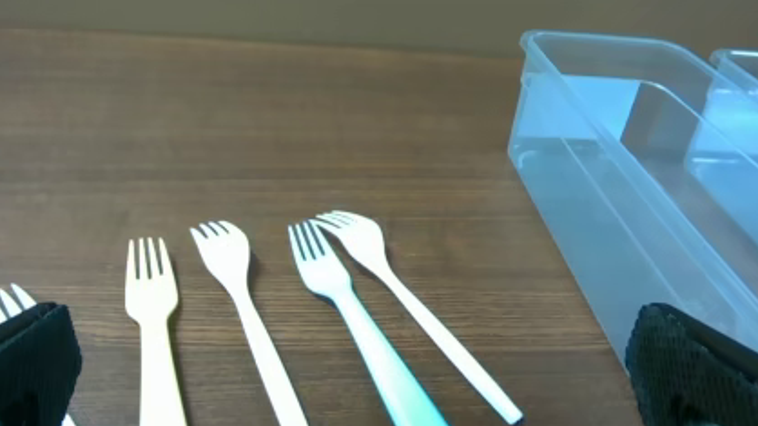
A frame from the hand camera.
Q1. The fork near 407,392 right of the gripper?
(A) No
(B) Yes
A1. (B) Yes

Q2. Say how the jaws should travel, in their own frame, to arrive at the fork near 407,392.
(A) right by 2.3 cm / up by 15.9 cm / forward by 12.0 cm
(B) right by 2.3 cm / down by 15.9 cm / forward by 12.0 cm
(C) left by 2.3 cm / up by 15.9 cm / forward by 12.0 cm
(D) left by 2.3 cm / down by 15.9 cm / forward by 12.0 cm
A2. (B) right by 2.3 cm / down by 15.9 cm / forward by 12.0 cm

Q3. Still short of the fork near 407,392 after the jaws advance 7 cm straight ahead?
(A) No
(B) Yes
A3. (B) Yes

